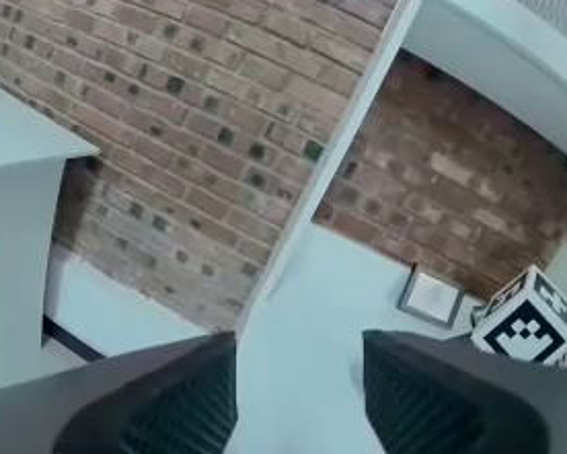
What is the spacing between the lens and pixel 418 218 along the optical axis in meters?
0.752

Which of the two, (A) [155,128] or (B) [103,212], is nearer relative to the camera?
(A) [155,128]

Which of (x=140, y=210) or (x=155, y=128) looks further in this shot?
(x=140, y=210)

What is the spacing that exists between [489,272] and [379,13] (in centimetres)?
74.8

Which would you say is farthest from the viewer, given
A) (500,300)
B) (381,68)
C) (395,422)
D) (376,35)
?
(376,35)

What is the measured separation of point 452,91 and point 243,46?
1.699 feet

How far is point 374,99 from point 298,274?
434mm

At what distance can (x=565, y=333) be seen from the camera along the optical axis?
197 mm

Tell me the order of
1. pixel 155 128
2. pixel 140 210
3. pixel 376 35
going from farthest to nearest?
pixel 140 210 → pixel 155 128 → pixel 376 35

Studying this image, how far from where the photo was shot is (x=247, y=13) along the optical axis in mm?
631

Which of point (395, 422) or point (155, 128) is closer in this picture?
point (395, 422)

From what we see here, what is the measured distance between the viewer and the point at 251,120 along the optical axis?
720 mm

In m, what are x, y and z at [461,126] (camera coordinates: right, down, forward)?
(0.431, -0.234, 0.658)

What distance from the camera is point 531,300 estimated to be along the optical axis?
210 millimetres

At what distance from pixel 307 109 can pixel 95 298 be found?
2.881 ft

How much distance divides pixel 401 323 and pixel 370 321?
7.5 centimetres

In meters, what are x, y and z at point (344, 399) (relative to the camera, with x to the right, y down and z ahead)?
(0.078, 0.235, 0.399)

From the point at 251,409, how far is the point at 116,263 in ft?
2.514

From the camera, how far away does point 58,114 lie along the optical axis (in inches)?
30.66

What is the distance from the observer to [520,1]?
292 mm

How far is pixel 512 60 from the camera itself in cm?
35.4

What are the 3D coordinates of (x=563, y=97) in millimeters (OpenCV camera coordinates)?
(444, -189, 356)

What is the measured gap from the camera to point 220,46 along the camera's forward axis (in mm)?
666
